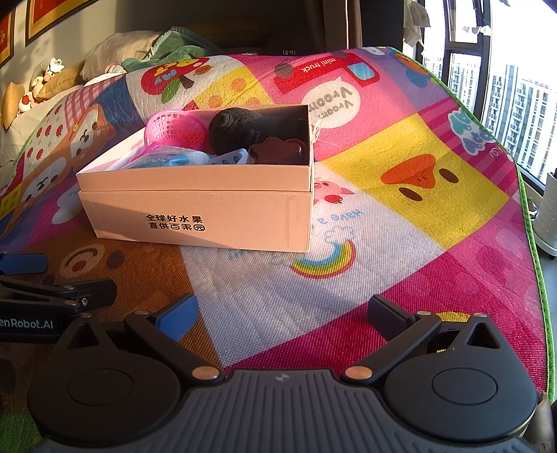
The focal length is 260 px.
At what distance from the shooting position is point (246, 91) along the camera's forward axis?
0.339 m

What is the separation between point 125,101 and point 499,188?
0.631m

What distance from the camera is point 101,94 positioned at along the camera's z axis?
15.25 inches

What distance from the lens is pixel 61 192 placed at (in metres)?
0.292

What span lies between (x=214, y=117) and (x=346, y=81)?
20.9 centimetres

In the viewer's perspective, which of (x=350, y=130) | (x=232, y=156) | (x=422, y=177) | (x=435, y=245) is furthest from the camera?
(x=350, y=130)

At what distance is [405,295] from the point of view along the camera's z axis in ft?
0.529

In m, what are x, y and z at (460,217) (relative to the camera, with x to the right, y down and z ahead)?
(0.196, -0.020, 0.238)

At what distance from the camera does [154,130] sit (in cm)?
27.4

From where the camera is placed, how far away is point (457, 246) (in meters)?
0.199

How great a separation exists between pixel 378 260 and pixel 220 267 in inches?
4.65

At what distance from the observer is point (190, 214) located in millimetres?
177

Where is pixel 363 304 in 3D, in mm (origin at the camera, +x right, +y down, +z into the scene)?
(52, 44, 157)

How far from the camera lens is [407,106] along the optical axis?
33.6 cm

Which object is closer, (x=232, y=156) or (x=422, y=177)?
(x=232, y=156)

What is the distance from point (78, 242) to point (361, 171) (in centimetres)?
33.6

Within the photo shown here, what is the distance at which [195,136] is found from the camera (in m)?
0.310

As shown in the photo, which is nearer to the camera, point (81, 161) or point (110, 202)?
point (110, 202)

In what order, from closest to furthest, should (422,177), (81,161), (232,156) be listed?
(232,156), (422,177), (81,161)

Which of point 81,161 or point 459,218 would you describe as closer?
point 459,218

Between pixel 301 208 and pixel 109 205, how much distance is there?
15.5 cm

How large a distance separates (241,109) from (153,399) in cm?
29.2

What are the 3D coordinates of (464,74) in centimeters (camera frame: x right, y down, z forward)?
(192.0, -170.1, 182.2)
